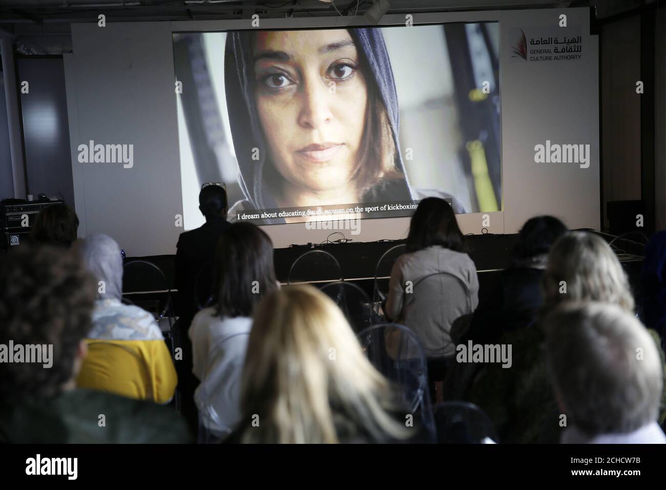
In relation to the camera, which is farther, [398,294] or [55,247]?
[398,294]

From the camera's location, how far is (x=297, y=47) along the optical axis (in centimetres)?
704

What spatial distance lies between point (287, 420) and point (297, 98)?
250 inches

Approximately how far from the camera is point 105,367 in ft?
7.11

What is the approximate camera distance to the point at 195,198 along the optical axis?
7.17 m

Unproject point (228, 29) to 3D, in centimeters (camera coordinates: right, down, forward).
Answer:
(-118, -243, 692)

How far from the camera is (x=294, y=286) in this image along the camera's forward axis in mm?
1245

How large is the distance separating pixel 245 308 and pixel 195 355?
0.32 meters

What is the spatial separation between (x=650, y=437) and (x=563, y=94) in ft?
22.9

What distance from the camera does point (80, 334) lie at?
3.89 feet

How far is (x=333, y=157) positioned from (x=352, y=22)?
1582mm

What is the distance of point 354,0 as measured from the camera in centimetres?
748

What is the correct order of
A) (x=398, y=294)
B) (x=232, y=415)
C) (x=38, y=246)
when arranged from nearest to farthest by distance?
(x=38, y=246) → (x=232, y=415) → (x=398, y=294)

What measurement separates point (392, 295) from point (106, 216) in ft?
15.9

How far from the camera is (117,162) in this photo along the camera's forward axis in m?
7.00

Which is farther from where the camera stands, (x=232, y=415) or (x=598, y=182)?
(x=598, y=182)

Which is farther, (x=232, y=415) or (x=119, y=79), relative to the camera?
(x=119, y=79)

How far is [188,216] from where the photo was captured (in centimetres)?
718

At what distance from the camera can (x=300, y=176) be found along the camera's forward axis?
7266 millimetres

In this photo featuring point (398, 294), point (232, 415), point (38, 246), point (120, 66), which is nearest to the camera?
point (38, 246)

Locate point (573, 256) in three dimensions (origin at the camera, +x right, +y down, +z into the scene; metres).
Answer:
(0.73, 0.03, 1.85)

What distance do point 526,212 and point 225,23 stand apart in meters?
4.24
